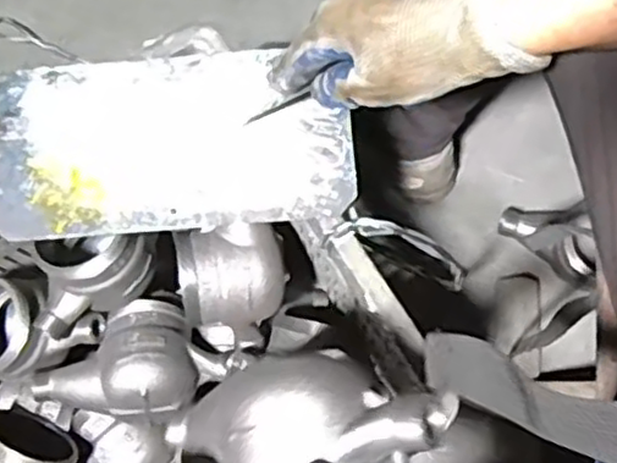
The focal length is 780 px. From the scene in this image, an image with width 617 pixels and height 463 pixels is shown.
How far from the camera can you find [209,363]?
0.640 metres

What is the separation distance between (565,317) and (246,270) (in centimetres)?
23.2

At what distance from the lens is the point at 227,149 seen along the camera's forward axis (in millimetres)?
516

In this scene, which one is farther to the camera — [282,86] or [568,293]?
[568,293]

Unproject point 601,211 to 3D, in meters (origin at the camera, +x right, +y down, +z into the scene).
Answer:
(0.159, -0.011, 0.422)

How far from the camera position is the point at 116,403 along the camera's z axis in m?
0.615

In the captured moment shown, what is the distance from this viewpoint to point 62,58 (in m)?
0.822

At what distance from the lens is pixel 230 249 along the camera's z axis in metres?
0.595

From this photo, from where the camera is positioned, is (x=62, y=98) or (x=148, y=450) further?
(x=148, y=450)

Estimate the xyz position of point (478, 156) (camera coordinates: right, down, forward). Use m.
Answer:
(0.171, -0.075, 0.782)

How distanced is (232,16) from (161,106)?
347 millimetres

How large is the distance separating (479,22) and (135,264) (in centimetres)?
35.1

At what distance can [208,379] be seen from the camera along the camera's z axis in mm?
645

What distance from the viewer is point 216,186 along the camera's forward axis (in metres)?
0.508

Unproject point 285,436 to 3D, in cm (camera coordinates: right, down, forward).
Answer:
(-1.1, 9.4, 35.5)

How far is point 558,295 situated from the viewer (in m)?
0.739

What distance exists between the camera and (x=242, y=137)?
0.516m

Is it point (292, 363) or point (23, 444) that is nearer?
point (292, 363)

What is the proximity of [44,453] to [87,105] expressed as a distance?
0.270 meters

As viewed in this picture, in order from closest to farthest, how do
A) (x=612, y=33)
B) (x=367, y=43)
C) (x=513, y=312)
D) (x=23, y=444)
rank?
(x=612, y=33) → (x=367, y=43) → (x=23, y=444) → (x=513, y=312)

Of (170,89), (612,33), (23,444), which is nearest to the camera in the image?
(612,33)

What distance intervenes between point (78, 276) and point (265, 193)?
0.589 feet

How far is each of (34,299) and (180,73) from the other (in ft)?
0.761
